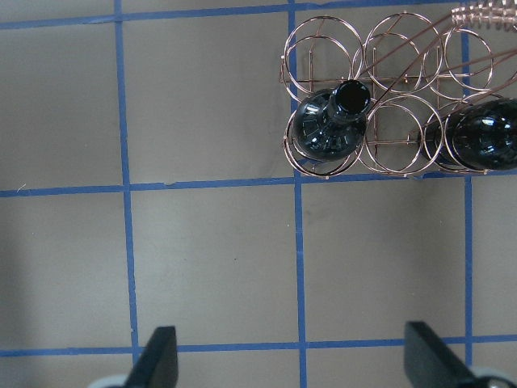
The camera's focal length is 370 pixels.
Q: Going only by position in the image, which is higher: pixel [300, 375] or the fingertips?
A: In the image, the fingertips appear higher than pixel [300, 375].
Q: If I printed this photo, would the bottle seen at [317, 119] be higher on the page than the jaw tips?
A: Yes.
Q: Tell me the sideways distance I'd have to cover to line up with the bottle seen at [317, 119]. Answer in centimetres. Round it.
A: That's 4 cm to the right.
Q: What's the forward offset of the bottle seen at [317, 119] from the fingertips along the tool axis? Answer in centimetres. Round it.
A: About 19 cm along the axis.
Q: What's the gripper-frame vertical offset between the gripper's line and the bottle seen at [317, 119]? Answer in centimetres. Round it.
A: 11 cm up in the wrist view.
